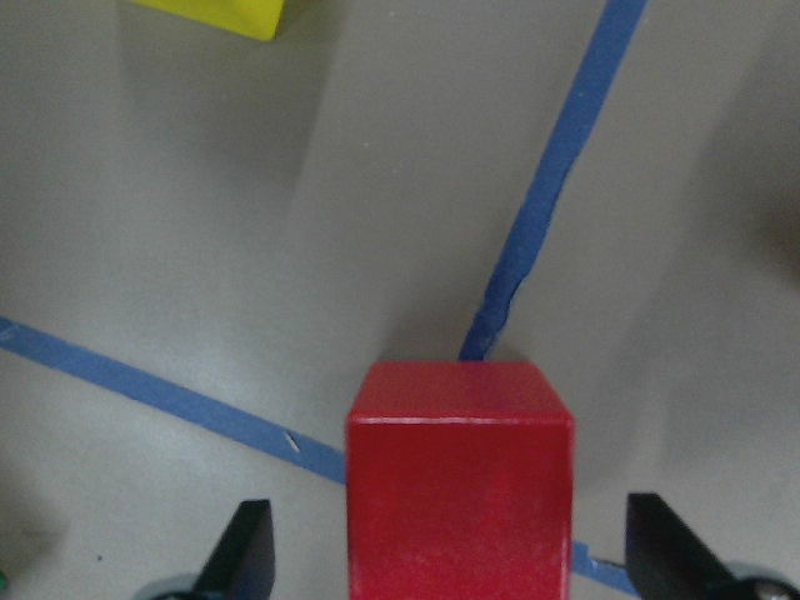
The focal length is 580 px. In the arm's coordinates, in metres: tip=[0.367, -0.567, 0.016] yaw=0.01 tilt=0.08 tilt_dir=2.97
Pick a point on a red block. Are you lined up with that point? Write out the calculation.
Red block: at (459, 486)
Where the gripper would land: (446, 513)
Offset right in the picture ≈ 0.003 m
Offset up in the picture ≈ 0.022 m
Picture right, in the arm's axes = (cos(yaw), sin(yaw)) = (cos(0.01), sin(0.01)) = (1.000, 0.010)
Picture up, in the arm's axes = (-sin(yaw), cos(yaw)) = (-0.010, 1.000)
Move = offset right × picture right + offset up × picture up = 0.003 × (1.000, 0.010) + 0.022 × (-0.010, 1.000) = (0.003, 0.022) m
Goal = tip + move = (0.367, -0.567) + (0.003, 0.022) = (0.370, -0.545) m
Length of the move = √(0.003² + 0.022²) = 0.022 m
Lined up (within 0.02 m)? 0.022 ≥ 0.02, so no
